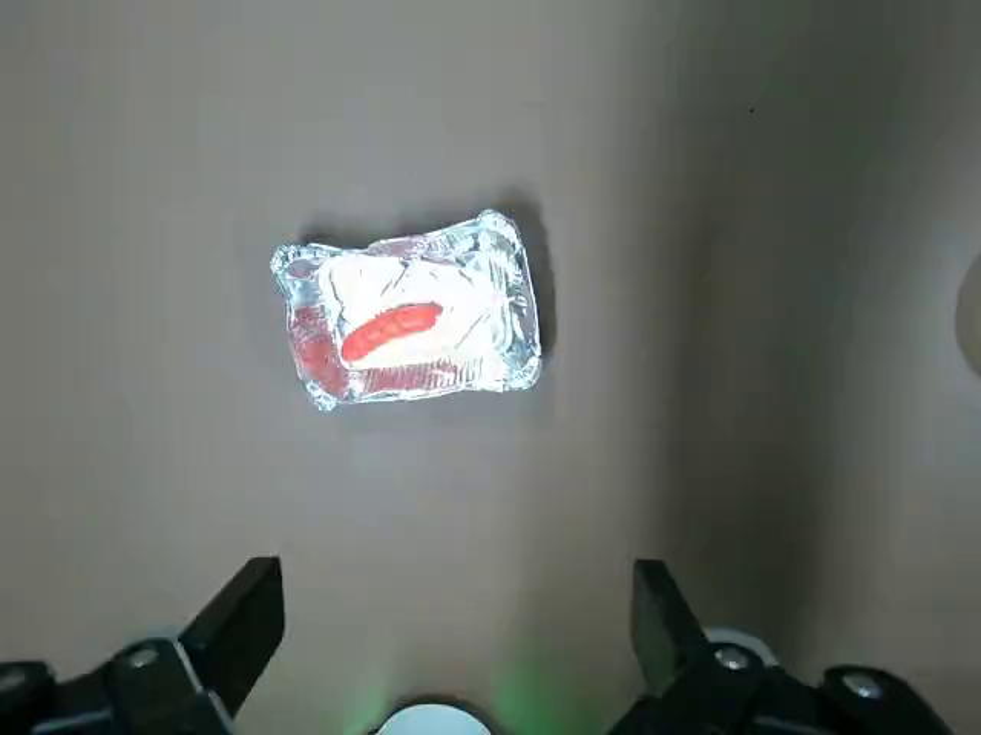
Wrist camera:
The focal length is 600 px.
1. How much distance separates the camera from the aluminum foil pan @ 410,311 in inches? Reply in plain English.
Close to 21.8 inches.
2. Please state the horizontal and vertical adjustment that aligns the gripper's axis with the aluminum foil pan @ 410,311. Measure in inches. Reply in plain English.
Just 3.0 inches left and 2.3 inches up.
